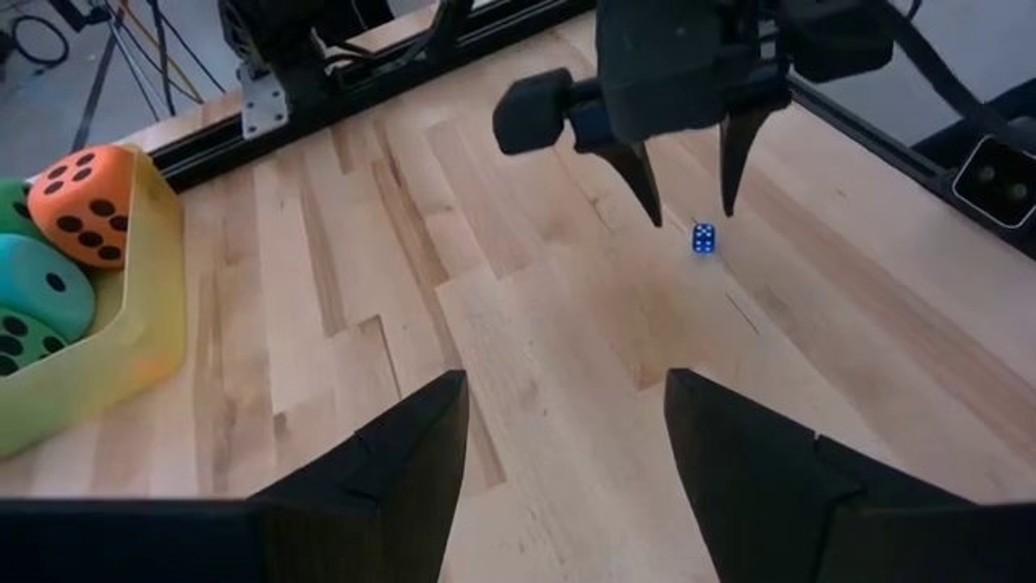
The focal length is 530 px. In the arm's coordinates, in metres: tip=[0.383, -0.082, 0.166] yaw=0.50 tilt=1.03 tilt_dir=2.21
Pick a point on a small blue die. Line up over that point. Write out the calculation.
Small blue die: at (703, 237)
Where the gripper would land: (632, 564)
Error right in the picture ~ 0.070 m
Error up in the picture ~ 0.189 m
Picture right, in the arm's axes = (cos(yaw), sin(yaw)) = (cos(0.50), sin(0.50)) = (0.878, 0.479)
Picture up, in the arm's axes = (-sin(yaw), cos(yaw)) = (-0.479, 0.878)
Move = error right * picture right + error up * picture up = 0.070 * (0.878, 0.479) + 0.189 * (-0.479, 0.878) = (-0.029, 0.199) m
Goal = tip + move = (0.383, -0.082) + (-0.029, 0.199) = (0.354, 0.117) m
Length of the move = sqrt((-0.029)**2 + 0.199**2) = 0.201 m
Lined up before moving (within 0.02 m)? 0.201 >= 0.02, so no
